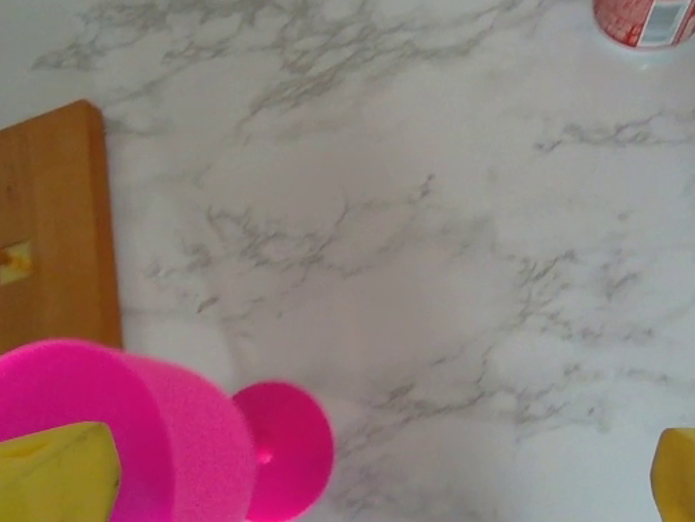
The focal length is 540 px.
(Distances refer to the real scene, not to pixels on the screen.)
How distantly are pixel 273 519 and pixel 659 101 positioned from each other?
319mm

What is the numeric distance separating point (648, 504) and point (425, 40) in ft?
0.972

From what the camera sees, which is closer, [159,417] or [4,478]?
[4,478]

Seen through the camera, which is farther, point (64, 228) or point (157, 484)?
point (64, 228)

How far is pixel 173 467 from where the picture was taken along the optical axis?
0.144 metres

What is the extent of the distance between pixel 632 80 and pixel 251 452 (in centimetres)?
29.1

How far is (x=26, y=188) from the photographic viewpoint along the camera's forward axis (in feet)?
1.236

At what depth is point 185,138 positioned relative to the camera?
381 millimetres

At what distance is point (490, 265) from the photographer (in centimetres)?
30.2

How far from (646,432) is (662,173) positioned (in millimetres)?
140

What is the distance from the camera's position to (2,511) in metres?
0.072

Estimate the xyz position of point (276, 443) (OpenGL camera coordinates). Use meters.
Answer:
(-0.039, -0.100, -0.304)

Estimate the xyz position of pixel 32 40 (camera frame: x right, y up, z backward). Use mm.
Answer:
(-255, 178, -448)

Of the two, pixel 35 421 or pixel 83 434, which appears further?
pixel 35 421

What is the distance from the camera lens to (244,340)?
329 millimetres

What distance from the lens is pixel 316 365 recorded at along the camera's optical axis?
31.3 cm

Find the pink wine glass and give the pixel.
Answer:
[120, 448]

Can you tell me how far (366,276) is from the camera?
31.9 centimetres
